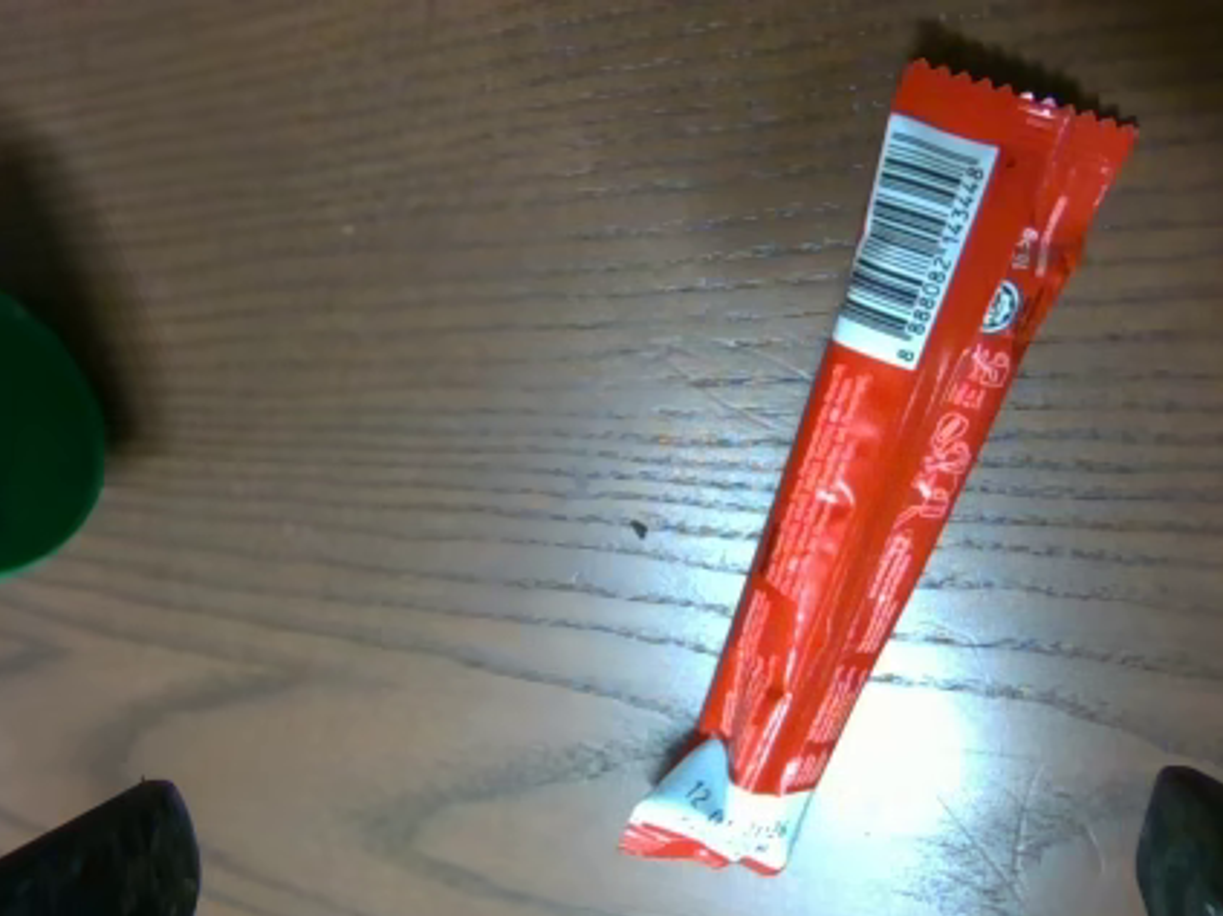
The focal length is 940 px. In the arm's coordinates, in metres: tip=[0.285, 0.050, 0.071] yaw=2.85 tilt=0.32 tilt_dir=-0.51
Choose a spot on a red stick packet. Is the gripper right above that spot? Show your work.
Red stick packet: at (894, 495)
Spot straight below the gripper: (786, 577)
Error right in the image ≈ 0.017 m
Error up in the image ≈ 0.017 m
Image right, in the arm's axes = (cos(yaw), sin(yaw)) = (cos(2.85), sin(2.85)) = (-0.958, 0.287)
Image up, in the arm's axes = (-sin(yaw), cos(yaw)) = (-0.287, -0.958)
Move = error right × image right + error up × image up = 0.017 × (-0.958, 0.287) + 0.017 × (-0.287, -0.958) = (-0.021, -0.011) m
New position = tip + move = (0.285, 0.050) + (-0.021, -0.011) = (0.264, 0.039) m
Distance to move = √((-0.021)² + (-0.011)²) = 0.024 m
Lined up (within 0.02 m)? 0.024 ≥ 0.02, so no
